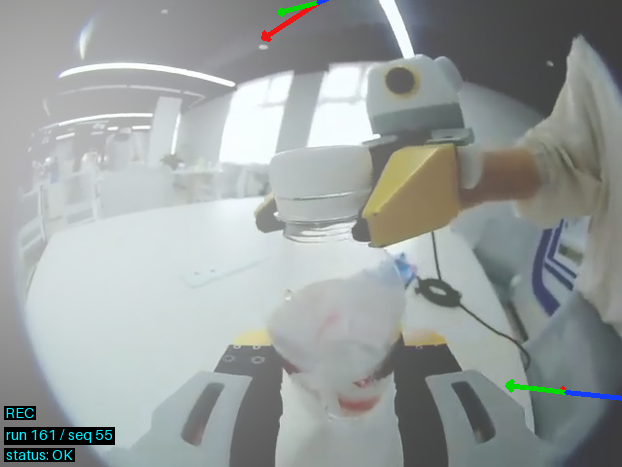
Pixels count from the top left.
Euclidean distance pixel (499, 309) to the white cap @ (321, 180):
57 cm.
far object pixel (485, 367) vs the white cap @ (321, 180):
Pixel (485, 367).
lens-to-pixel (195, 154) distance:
394 cm.
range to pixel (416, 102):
11 cm.
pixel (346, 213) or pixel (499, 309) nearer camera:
Pixel (346, 213).
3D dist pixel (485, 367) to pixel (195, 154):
564 cm.
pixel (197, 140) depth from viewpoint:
383 cm.
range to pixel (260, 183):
278 cm.
